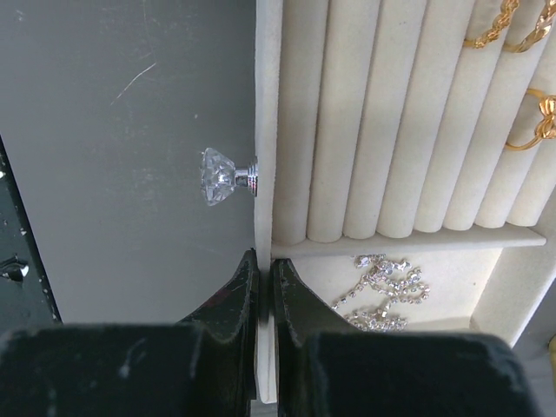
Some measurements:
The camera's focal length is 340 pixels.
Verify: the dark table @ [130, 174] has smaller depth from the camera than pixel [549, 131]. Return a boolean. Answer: false
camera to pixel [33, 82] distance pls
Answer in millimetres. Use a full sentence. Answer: The estimated depth of pixel [33, 82] from the camera is 164 millimetres.
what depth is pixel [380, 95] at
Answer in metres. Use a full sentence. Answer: The z-distance from the camera to pixel [380, 95] is 0.152 metres.
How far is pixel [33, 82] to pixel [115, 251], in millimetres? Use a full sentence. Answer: The distance of pixel [33, 82] from pixel [115, 251] is about 107 millimetres.
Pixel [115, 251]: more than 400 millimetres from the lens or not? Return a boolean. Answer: false
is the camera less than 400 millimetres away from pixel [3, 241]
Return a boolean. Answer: true
